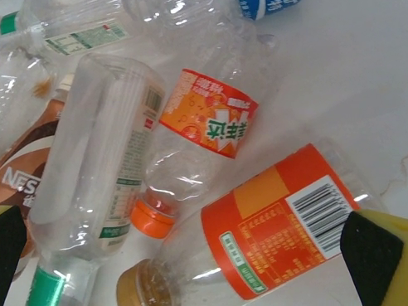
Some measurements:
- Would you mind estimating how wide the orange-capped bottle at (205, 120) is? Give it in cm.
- 5.6cm
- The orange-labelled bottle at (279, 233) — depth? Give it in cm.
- 16.0cm
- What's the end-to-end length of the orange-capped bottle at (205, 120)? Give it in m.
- 0.154m
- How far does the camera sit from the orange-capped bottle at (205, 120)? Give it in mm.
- 200mm
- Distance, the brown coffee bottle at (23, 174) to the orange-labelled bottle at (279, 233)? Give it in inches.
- 7.0in
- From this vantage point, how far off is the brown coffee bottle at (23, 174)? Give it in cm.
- 23.3cm
